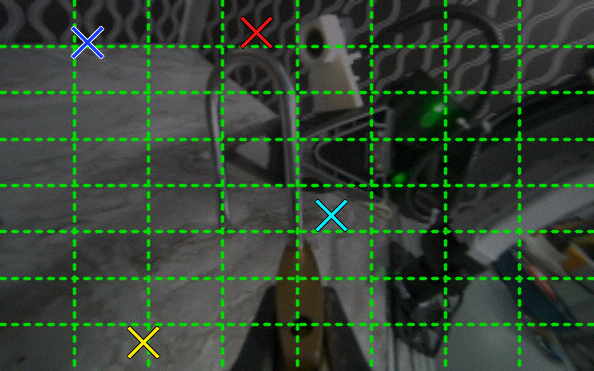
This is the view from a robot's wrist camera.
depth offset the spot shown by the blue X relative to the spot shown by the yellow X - 0.243 meters
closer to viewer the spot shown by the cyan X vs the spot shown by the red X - the spot shown by the cyan X
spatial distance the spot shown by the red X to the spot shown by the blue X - 0.372 meters
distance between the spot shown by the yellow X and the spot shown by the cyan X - 0.341 meters
